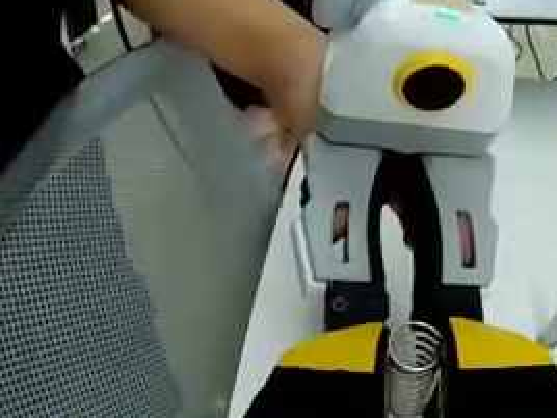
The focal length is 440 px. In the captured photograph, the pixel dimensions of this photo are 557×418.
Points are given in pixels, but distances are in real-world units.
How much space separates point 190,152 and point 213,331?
0.128 m

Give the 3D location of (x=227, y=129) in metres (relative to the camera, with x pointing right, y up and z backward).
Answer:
(-0.043, 0.063, -0.361)

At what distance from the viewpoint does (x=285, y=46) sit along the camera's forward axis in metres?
0.242

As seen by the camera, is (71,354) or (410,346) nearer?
(410,346)

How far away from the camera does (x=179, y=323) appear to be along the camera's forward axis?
28.6 centimetres

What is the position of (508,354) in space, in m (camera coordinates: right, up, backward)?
(0.047, -0.034, -0.084)

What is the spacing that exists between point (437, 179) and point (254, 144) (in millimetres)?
233

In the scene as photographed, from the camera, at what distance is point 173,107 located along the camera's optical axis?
30.9cm

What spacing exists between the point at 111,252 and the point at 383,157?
17.0 cm

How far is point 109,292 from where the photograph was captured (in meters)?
0.249

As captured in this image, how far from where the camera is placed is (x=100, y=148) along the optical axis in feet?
0.847

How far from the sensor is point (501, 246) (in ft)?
1.074

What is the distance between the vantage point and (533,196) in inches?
14.27

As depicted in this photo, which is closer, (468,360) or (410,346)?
(468,360)

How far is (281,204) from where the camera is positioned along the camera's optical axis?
0.406m

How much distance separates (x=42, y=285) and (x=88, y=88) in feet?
0.392

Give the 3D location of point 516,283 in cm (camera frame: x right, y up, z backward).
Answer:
(17.6, -6.3, -29.9)

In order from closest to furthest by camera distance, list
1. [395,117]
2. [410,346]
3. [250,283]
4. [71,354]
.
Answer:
[410,346], [395,117], [71,354], [250,283]

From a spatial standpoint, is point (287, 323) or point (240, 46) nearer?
point (240, 46)

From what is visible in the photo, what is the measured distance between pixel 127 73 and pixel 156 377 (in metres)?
0.192

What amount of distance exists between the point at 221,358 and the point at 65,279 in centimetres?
12.7

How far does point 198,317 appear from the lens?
11.83 inches

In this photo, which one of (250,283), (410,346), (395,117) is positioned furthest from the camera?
(250,283)
